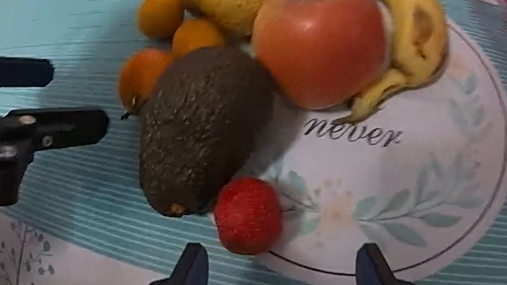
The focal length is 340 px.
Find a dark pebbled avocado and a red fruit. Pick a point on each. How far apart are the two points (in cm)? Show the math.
Dark pebbled avocado: pixel (204, 114), depth ~ 13.1 cm
Red fruit: pixel (247, 207), depth ~ 13.7 cm
Gap in the image plane ~ 4.1 cm
Depth gap = 13.7 - 13.1 = 0.6 cm
Total distance = sqrt(gap in the image plane**2 + depth gap**2) = sqrt(4.1**2 + 0.6**2) = 4.1 cm
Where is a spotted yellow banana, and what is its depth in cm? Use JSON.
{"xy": [417, 11], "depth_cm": 17.3}
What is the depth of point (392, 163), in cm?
17.2
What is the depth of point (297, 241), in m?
0.161
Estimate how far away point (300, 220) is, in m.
0.165
